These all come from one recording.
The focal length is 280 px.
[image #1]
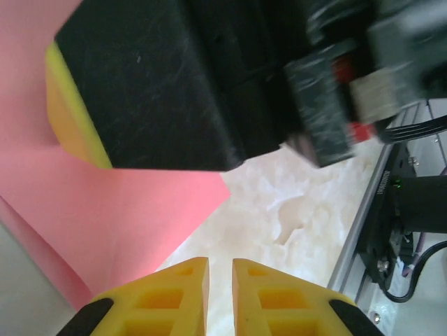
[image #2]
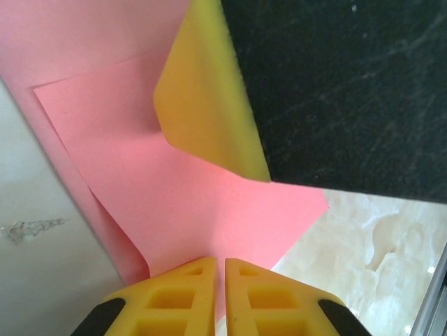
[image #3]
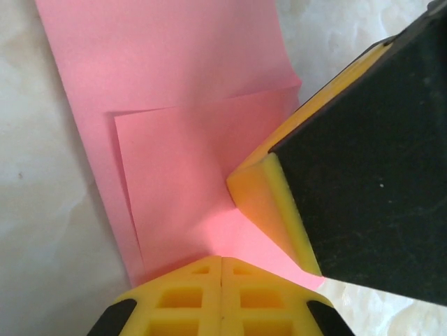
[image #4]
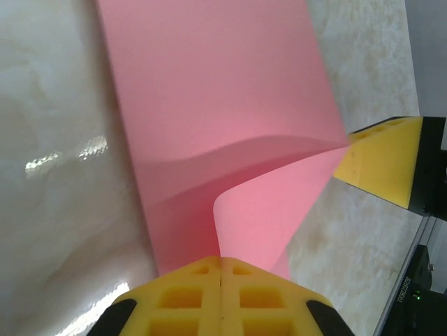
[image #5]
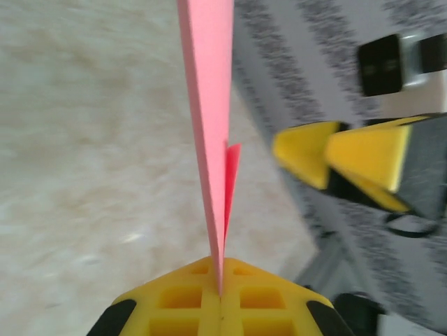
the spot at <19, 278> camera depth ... 0.259 m.
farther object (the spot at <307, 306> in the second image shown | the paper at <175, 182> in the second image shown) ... The paper at <175, 182> in the second image shown.
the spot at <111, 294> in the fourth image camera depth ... 0.106 m.
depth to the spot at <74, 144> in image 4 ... 0.097 m.
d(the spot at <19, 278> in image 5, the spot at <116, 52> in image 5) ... 0.327 m.
